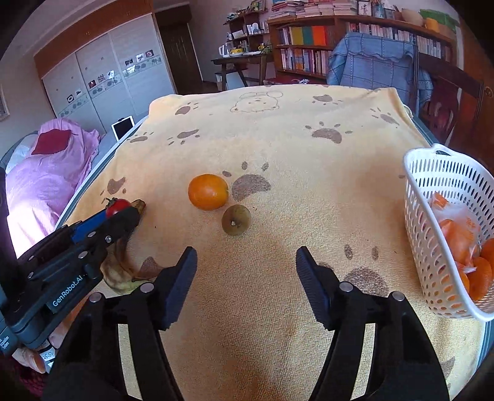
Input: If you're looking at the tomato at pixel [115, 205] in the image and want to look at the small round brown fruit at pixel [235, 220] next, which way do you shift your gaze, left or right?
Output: right
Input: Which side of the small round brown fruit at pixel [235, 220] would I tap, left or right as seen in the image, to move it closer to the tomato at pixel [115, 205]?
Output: right
